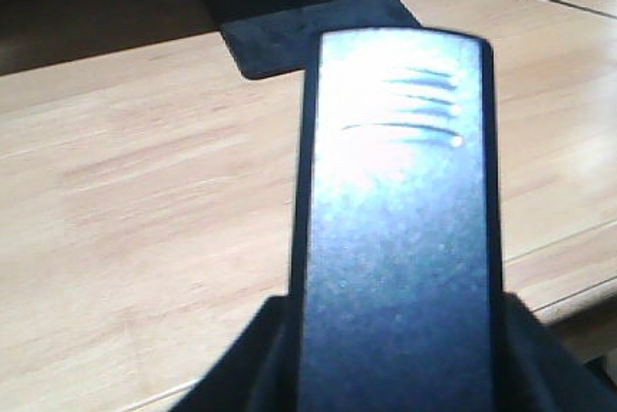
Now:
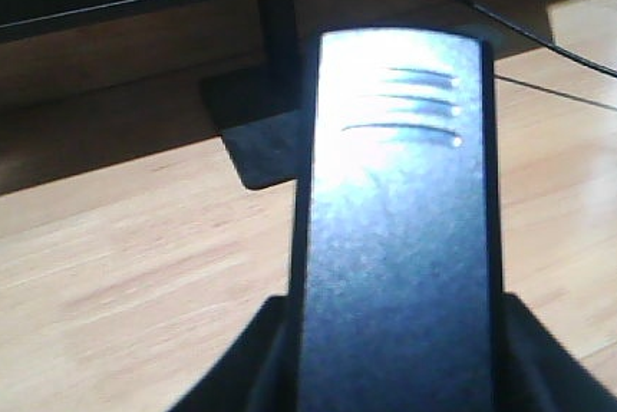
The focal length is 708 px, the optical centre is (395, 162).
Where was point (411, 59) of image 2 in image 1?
moved
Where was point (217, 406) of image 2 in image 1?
on the gripper
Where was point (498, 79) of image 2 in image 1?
out of view
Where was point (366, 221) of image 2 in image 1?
moved
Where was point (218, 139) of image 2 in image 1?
[217, 33]
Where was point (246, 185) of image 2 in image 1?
[244, 75]
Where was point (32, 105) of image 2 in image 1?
out of view
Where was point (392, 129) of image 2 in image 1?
moved
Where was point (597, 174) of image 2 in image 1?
[597, 75]
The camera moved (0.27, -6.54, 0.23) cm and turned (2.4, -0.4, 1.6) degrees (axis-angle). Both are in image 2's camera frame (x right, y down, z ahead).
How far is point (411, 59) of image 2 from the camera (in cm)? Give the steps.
In image 1: it moved, so can't triangulate
Depth ≈ 11.4 cm
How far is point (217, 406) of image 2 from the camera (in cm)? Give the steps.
In image 1: it moves with the camera, so can't triangulate
Depth ≈ 8.0 cm
